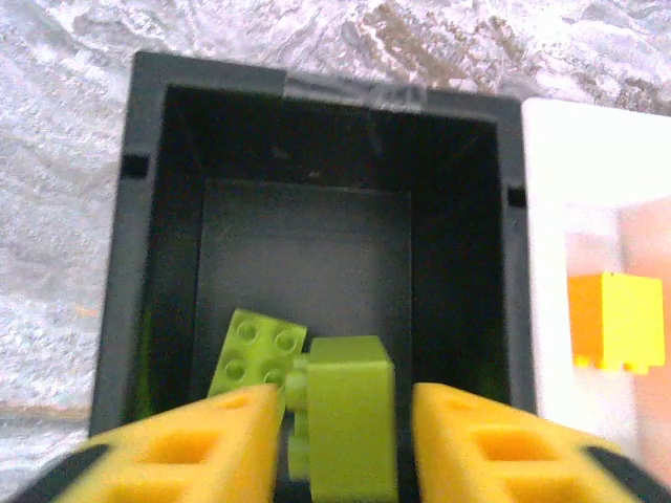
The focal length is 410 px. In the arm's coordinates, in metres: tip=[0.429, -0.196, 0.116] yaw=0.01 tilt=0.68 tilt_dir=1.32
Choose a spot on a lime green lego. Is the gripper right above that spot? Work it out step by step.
Lime green lego: pixel (351, 409)
Where the gripper would land: (346, 406)
Offset right in the image ≈ 0.001 m
Offset up in the image ≈ -0.001 m
Image right, in the arm's axes = (cos(yaw), sin(yaw)) = (cos(0.01), sin(0.01)) = (1.000, 0.010)
Image up, in the arm's axes = (-sin(yaw), cos(yaw)) = (-0.010, 1.000)
Move = offset right × image right + offset up × image up = 0.001 × (1.000, 0.010) + (-0.001) × (-0.010, 1.000) = (0.001, -0.001) m
New position = tip + move = (0.429, -0.196) + (0.001, -0.001) = (0.430, -0.197) m
Distance to move = √(0.001² + (-0.001)²) = 0.001 m
Lined up (within 0.02 m)? 0.001 < 0.02, so yes
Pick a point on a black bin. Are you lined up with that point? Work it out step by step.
Black bin: pixel (315, 84)
Where the gripper would land: (346, 406)
Offset right in the image ≈ -0.007 m
Offset up in the image ≈ 0.089 m
Image right, in the arm's axes = (cos(yaw), sin(yaw)) = (cos(0.01), sin(0.01)) = (1.000, 0.010)
Image up, in the arm's axes = (-sin(yaw), cos(yaw)) = (-0.010, 1.000)
Move = offset right × image right + offset up × image up = -0.007 × (1.000, 0.010) + 0.089 × (-0.010, 1.000) = (-0.008, 0.089) m
New position = tip + move = (0.429, -0.196) + (-0.008, 0.089) = (0.421, -0.107) m
Distance to move = √((-0.008)² + 0.089²) = 0.089 m
Lined up (within 0.02 m)? 0.089 ≥ 0.02, so no
